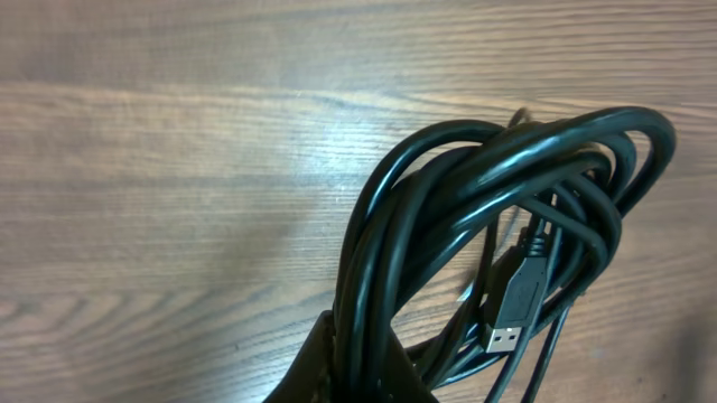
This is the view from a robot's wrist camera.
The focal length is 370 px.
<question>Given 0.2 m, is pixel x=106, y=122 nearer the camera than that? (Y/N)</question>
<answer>N</answer>
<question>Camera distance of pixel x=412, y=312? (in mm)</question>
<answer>It's roughly 329 mm from the lens.</answer>
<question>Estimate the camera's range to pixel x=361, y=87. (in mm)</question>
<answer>About 319 mm.</answer>
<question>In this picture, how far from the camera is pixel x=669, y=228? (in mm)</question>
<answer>Maybe 390 mm.</answer>
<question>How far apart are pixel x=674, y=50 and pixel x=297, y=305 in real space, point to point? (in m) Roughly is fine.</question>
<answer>The distance is about 0.48 m.</answer>
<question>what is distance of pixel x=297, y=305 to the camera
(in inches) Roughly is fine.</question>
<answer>12 in from the camera.</answer>
